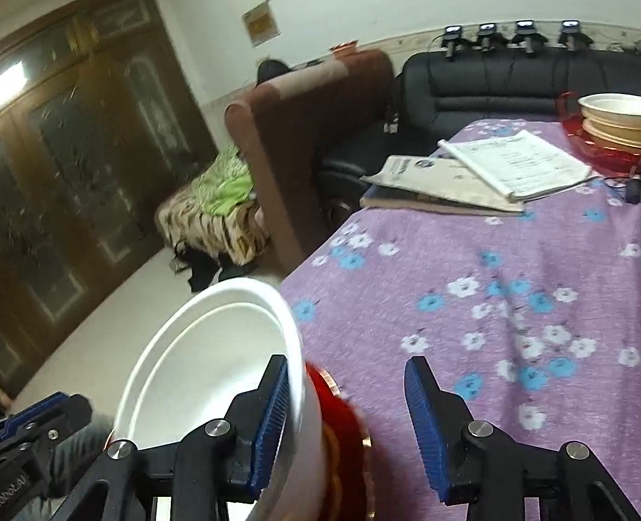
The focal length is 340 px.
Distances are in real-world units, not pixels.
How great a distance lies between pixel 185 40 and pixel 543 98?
3.00 m

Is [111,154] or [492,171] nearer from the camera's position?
[492,171]

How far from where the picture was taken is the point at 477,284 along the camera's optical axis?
0.26 metres

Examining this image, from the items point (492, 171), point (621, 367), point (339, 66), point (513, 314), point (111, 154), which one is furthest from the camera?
point (111, 154)

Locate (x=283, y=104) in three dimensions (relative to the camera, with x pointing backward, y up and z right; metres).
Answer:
(-1.201, 0.603, -0.150)

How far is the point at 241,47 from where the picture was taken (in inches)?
88.22

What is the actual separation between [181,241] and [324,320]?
7.249ft

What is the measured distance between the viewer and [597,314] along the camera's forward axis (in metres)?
0.19

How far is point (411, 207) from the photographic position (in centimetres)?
38.1

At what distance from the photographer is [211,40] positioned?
7.719 ft

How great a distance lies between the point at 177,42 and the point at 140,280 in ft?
7.38

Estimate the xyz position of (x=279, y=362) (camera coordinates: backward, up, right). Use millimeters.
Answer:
(-109, -34, -14)

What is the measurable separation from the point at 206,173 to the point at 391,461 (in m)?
2.50

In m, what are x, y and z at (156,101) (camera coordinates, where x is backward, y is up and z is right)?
(-2.612, 1.482, -1.527)

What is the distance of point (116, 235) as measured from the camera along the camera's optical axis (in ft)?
8.41

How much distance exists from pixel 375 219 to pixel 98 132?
9.619 feet

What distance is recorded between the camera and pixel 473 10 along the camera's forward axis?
1.16m

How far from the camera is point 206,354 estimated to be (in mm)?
175

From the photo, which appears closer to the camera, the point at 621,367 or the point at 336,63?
the point at 621,367

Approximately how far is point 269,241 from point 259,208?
0.17 meters

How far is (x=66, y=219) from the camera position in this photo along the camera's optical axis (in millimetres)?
2196

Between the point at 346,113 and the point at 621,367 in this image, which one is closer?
the point at 621,367

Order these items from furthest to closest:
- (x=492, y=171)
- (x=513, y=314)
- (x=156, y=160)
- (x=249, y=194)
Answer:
(x=156, y=160)
(x=249, y=194)
(x=492, y=171)
(x=513, y=314)
